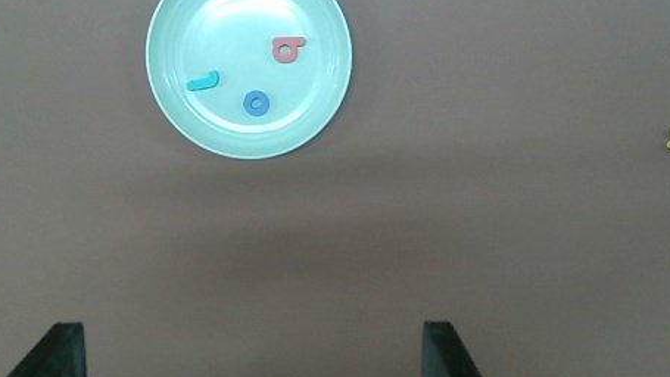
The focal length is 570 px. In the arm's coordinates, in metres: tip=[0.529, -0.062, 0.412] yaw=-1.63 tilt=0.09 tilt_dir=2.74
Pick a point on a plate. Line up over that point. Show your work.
Plate: pixel (249, 46)
Spot straight below the gripper: (295, 107)
Error right in the image: about -0.044 m
Error up in the image: about 0.062 m
Image right, in the arm's axes = (cos(yaw), sin(yaw)) = (cos(-1.63), sin(-1.63)) = (-0.059, -0.998)
Image up, in the arm's axes = (-sin(yaw), cos(yaw)) = (0.998, -0.059)
Move = error right * image right + error up * image up = -0.044 * (-0.059, -0.998) + 0.062 * (0.998, -0.059) = (0.064, 0.040) m
Goal = tip + move = (0.529, -0.062) + (0.064, 0.040) = (0.593, -0.022) m
Distance to move = sqrt(0.064^2 + 0.040^2) = 0.075 m
Lined up before the move (within 0.02 m)? 0.075 >= 0.02, so no
